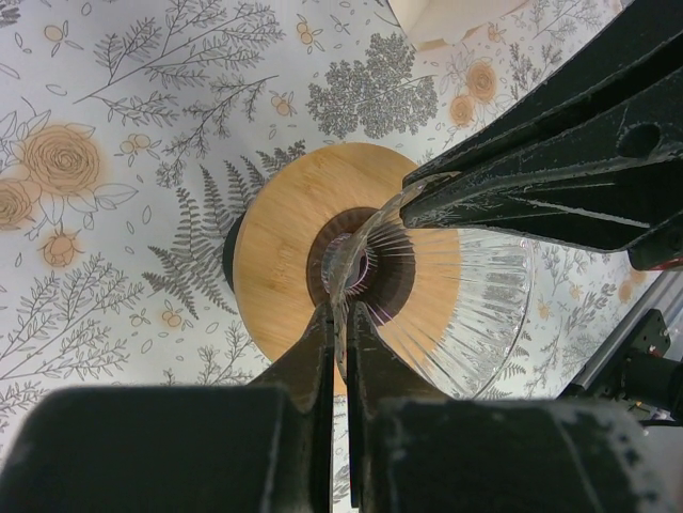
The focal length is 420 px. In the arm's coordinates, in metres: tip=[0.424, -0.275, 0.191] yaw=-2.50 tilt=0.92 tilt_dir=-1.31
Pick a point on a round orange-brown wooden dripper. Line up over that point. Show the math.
Round orange-brown wooden dripper: pixel (337, 179)
Where the gripper would land: (304, 299)
Gap right in the image ≈ 0.016 m
Gap up in the image ≈ 0.054 m
Image right, in the arm's axes = (cos(yaw), sin(yaw)) = (cos(-2.50), sin(-2.50)) = (-0.801, -0.598)
Image up, in the arm's axes = (-sin(yaw), cos(yaw)) = (0.598, -0.801)
Move = gap right × image right + gap up × image up = 0.016 × (-0.801, -0.598) + 0.054 × (0.598, -0.801) = (0.019, -0.053) m
New position = tip + move = (0.424, -0.275) + (0.019, -0.053) = (0.443, -0.328) m
Length of the move = √(0.019² + (-0.053)²) = 0.056 m
Lined up before moving (within 0.02 m)? 0.056 ≥ 0.02, so no
